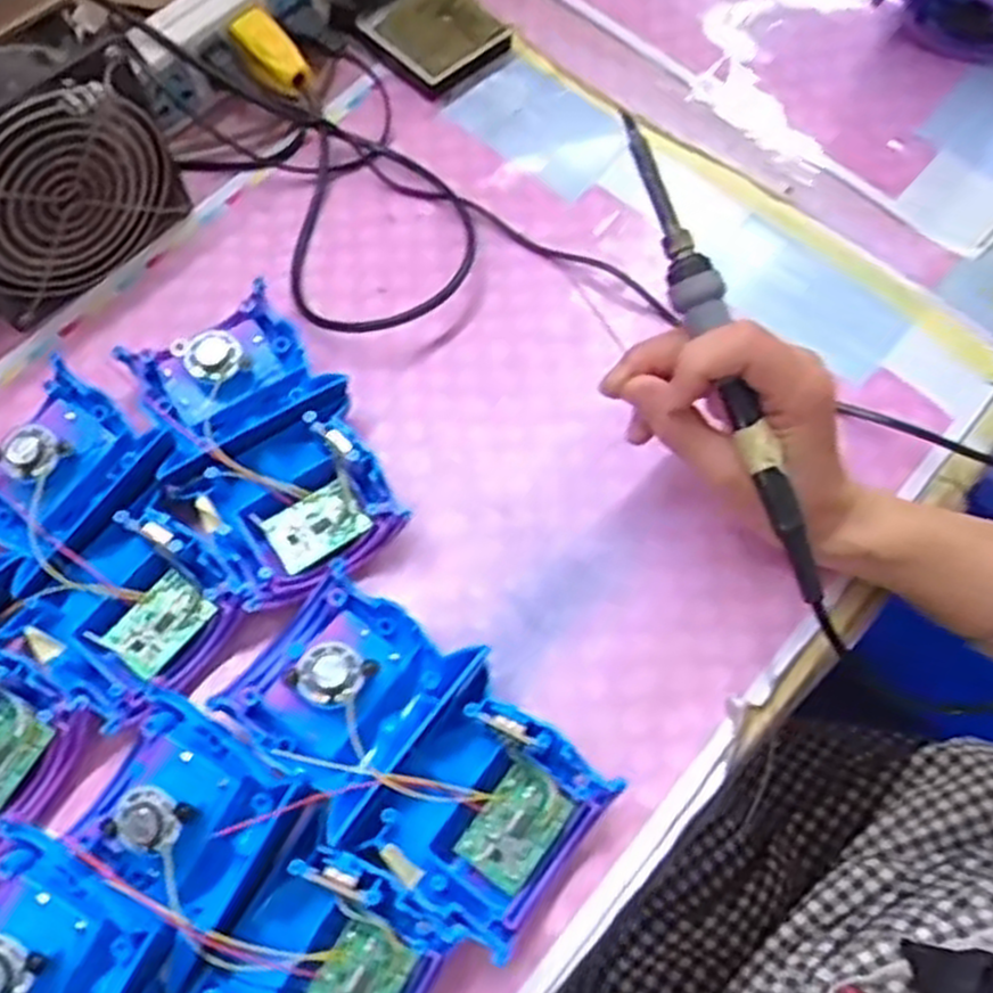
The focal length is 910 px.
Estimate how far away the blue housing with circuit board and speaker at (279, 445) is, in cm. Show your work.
Edge pixels: (185, 338), (308, 594)
True span ≈ 13.5 cm
Apparent span = √((308 - 185)² + (594 - 338)²) = 284 px
Distance from the camera = focal length × true span / apparent span = 910 × 13.5 / 284 = 43.3 cm
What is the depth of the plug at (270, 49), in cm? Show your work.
Edge pixels: (240, 15), (300, 91)
True span ≈ 5.6 cm
Apparent span = √((300 - 240)² + (91 - 15)²) = 97 px
Distance from the camera = focal length × true span / apparent span = 910 × 5.6 / 97 = 52.5 cm
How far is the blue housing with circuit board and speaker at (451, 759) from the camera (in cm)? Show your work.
Edge pixels: (274, 642), (542, 894)
True span ≈ 15.3 cm
Apparent span = √((542 - 274)² + (894 - 642)²) = 368 px
Distance from the camera = focal length × true span / apparent span = 910 × 15.3 / 368 = 37.8 cm
